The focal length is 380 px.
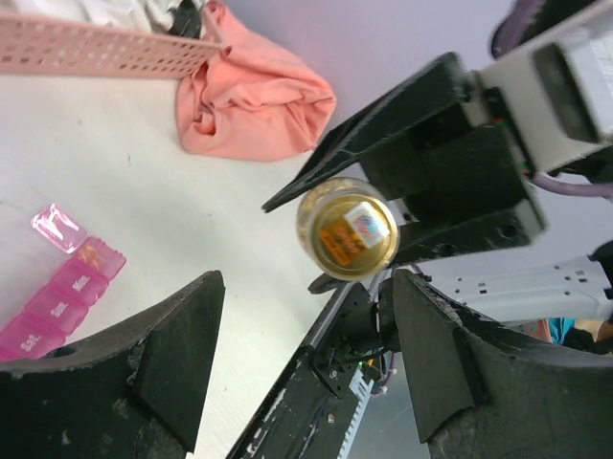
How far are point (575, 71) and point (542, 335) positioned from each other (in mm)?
772

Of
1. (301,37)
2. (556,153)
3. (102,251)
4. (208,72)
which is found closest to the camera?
(556,153)

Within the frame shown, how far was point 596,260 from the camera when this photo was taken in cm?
42.0

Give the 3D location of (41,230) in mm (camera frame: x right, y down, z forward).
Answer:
(-239, 2, 326)

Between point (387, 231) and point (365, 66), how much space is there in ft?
1.98

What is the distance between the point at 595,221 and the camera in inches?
25.13

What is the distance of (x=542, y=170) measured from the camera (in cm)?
18.2

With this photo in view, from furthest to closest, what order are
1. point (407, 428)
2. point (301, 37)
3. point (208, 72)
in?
point (301, 37) > point (407, 428) > point (208, 72)

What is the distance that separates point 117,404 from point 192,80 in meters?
0.53

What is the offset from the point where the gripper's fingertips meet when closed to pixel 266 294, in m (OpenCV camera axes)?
(-0.057, 0.066, 0.340)

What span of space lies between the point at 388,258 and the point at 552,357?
101 mm

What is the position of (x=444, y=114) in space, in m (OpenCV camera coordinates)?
(0.069, -0.060, 0.194)

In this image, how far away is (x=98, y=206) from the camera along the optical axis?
372mm

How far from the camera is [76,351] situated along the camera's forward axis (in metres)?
0.07

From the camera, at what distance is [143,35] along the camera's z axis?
0.40 meters

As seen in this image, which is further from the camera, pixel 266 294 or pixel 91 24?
pixel 266 294

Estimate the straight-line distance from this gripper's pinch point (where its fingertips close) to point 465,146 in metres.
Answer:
0.11

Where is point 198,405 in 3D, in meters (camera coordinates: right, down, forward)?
(-0.035, 0.055, 0.114)

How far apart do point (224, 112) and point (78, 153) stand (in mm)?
215

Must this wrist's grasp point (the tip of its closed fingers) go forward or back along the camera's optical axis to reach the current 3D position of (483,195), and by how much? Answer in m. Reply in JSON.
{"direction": "forward", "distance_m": 0.045}

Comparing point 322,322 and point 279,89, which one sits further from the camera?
point 279,89

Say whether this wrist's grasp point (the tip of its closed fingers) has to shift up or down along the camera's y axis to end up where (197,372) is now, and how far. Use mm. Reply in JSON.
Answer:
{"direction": "down", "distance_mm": 24}

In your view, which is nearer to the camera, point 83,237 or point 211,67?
point 83,237

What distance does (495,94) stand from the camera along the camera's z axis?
0.18m

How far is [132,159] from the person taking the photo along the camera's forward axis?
424mm

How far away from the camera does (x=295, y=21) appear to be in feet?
2.29

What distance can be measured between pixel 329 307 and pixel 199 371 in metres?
0.46
